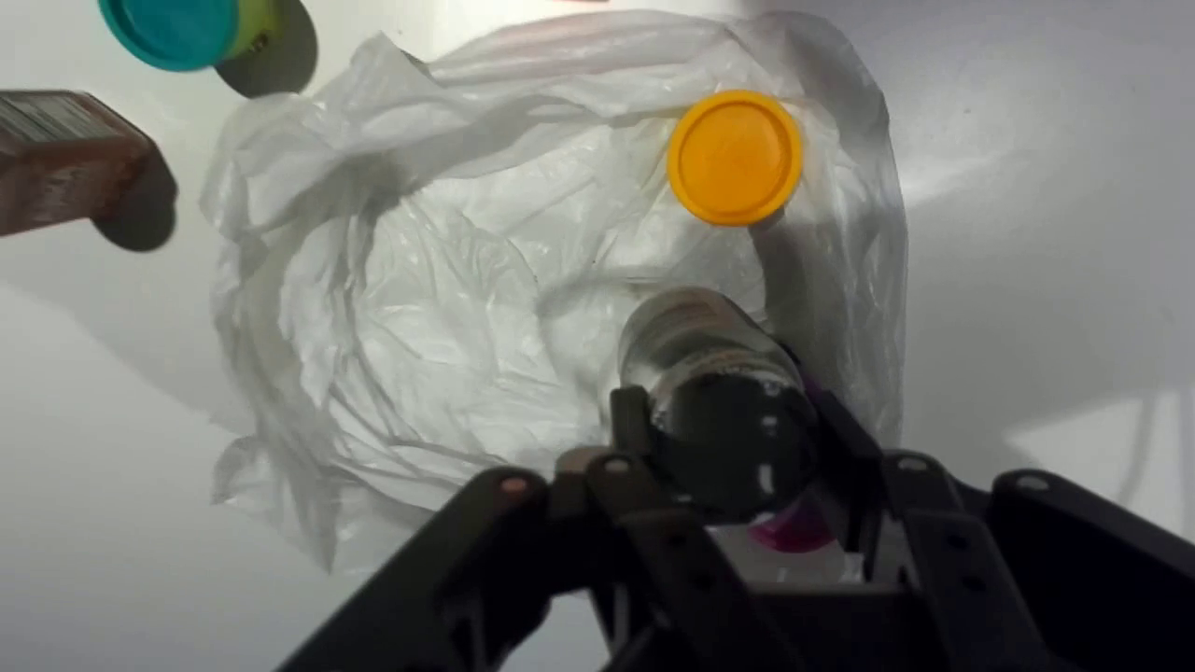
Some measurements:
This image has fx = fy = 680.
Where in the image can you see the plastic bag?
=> (x=468, y=280)
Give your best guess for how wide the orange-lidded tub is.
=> roughly 5.1 centimetres
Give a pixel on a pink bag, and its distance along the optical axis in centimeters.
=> not in the image
